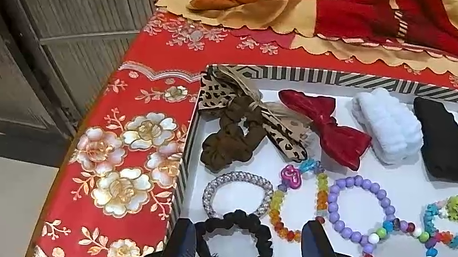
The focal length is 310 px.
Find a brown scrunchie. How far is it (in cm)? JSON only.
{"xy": [229, 145], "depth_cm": 29.0}
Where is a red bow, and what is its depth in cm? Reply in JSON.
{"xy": [345, 145], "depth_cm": 28.1}
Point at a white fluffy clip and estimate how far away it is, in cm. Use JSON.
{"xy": [393, 126], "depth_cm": 28.8}
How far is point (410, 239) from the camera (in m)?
0.257
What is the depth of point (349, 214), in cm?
27.5
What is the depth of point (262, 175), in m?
0.299
